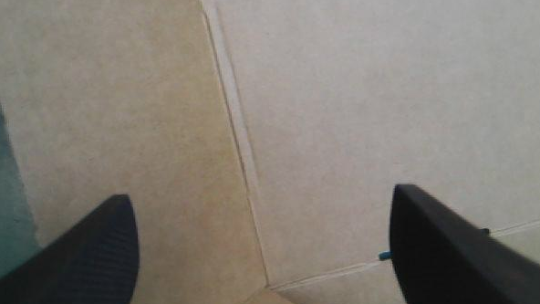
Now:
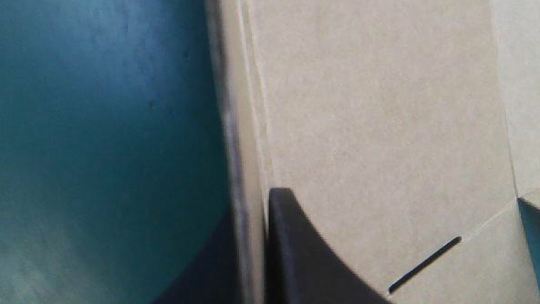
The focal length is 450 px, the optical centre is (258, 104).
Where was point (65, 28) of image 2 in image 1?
out of view
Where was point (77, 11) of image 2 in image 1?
out of view
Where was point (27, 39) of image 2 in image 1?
out of view
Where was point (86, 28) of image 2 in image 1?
out of view
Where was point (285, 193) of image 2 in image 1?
on the gripper
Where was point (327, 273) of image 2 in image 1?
on the gripper
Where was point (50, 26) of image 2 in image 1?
out of view
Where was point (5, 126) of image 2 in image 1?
out of view
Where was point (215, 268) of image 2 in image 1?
on the gripper
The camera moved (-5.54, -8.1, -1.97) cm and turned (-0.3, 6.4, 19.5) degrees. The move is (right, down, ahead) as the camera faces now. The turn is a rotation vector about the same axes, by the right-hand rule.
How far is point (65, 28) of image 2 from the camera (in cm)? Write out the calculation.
In image 1: out of view, so can't triangulate
Depth ~ 22.2 cm
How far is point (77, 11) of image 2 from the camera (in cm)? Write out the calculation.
In image 1: out of view, so can't triangulate
Depth ~ 22.3 cm
